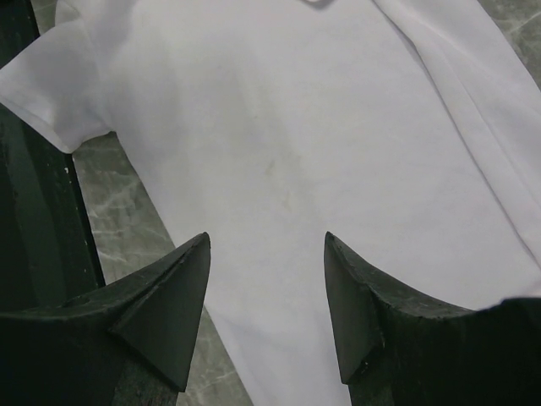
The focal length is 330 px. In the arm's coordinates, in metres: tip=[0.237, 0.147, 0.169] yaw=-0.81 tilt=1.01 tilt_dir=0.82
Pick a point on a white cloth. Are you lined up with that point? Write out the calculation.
White cloth: pixel (276, 123)
Spot straight below the gripper: (291, 243)
Offset right in the picture: about -0.013 m
Offset up in the picture: about 0.115 m
Picture right, in the arm's axes = (cos(yaw), sin(yaw)) = (cos(-0.81), sin(-0.81)) = (0.689, -0.724)
Picture up, in the arm's axes = (-sin(yaw), cos(yaw)) = (0.724, 0.689)
Move = offset right * picture right + offset up * picture up = -0.013 * (0.689, -0.724) + 0.115 * (0.724, 0.689) = (0.074, 0.089) m
Goal = tip + move = (0.237, 0.147) + (0.074, 0.089) = (0.311, 0.236) m
Length of the move = sqrt(0.074^2 + 0.089^2) = 0.116 m
Lined up (within 0.02 m)? 0.116 >= 0.02, so no
